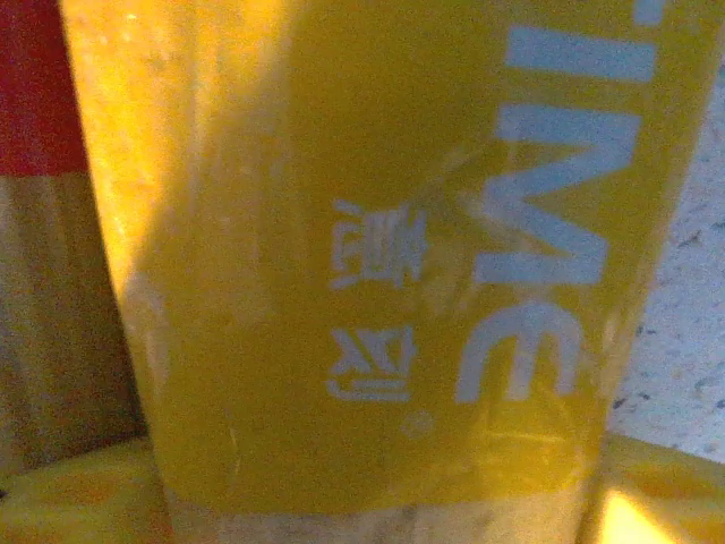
Let me know whether the spot at (465, 402) is farther from the camera than 11 centimetres. Return JSON.
=> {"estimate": false}
i need the depth for the spot at (499, 498)
Report lengths in cm. Roughly is fine. Return JSON.
=> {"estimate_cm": 6}
How far is the spot at (340, 152) from me, looking through this camera? Report lengths in cm. Roughly is fine. Return JSON.
=> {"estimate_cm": 4}
Of the spot at (331, 138) and the spot at (17, 473), which is a longer way from the camera? Return JSON.
=> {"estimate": "spot at (17, 473)"}
For the log: distance between the spot at (403, 468) and the spot at (17, 473)? Report lengths in cm. Roughly is fine. Return JSON.
=> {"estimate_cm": 6}
